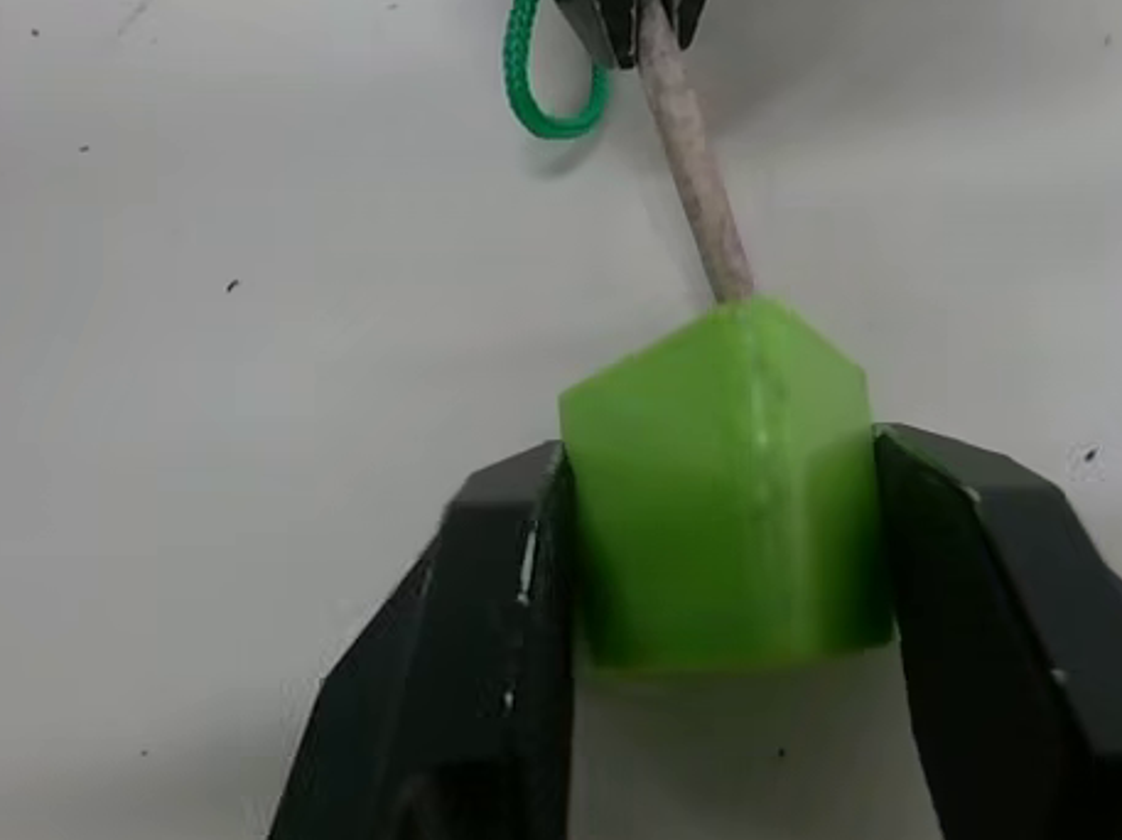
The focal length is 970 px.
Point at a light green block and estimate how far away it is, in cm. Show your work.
Pixel: (718, 487)
Opposite edges: (703, 314), (745, 668)
Size in pixels = √((745 − 703)² + (668 − 314)²) = 356 px
Real size ≈ 3.0 cm
Distance = focal length × real size / size in pixels = 970 × 3.0 / 356 = 8.2 cm
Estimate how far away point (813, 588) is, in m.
0.08
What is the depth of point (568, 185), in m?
0.11
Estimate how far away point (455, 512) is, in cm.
7.7
